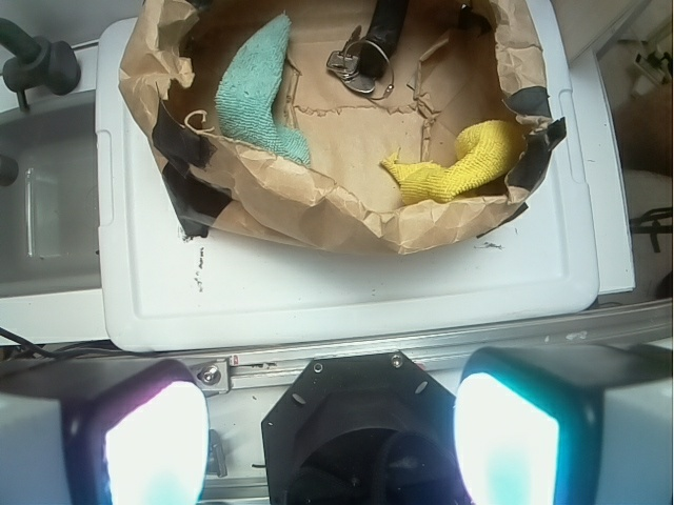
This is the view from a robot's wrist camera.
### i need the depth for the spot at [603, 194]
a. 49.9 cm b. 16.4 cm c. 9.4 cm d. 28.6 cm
d

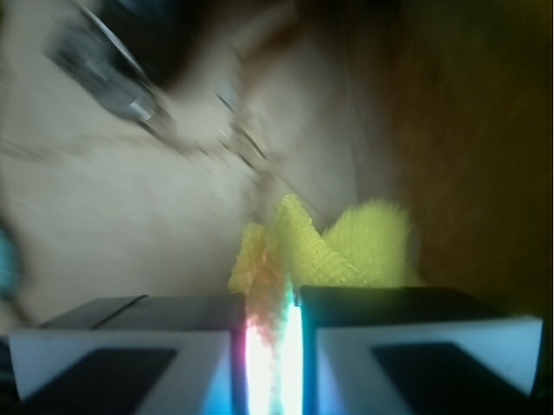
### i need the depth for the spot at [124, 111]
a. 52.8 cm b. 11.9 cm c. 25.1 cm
b

